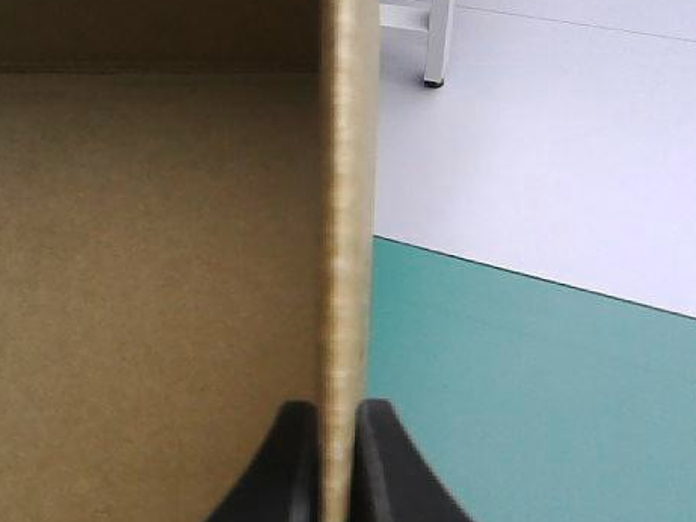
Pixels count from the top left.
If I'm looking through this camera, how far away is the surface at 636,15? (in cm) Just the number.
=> 78
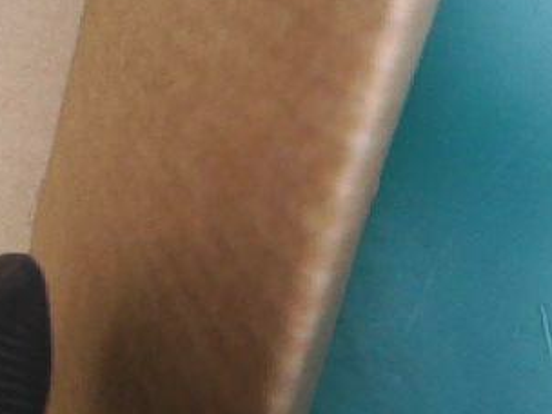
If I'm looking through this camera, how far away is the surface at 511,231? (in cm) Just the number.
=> 19
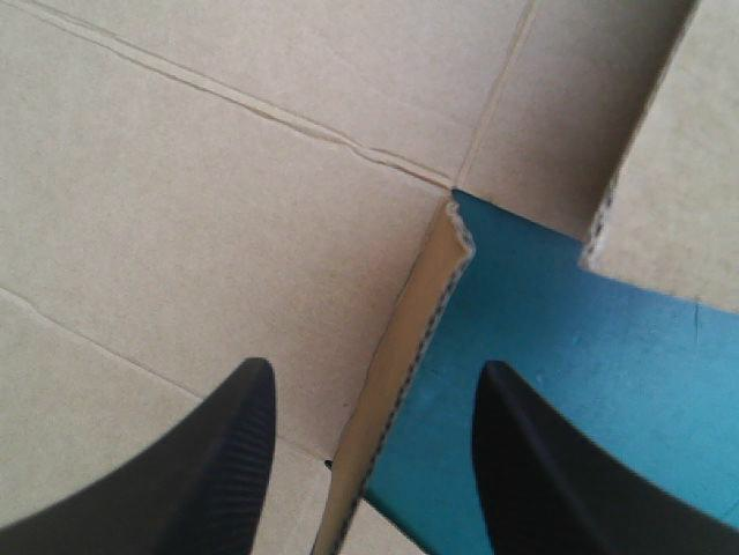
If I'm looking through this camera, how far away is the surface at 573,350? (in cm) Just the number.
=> 17
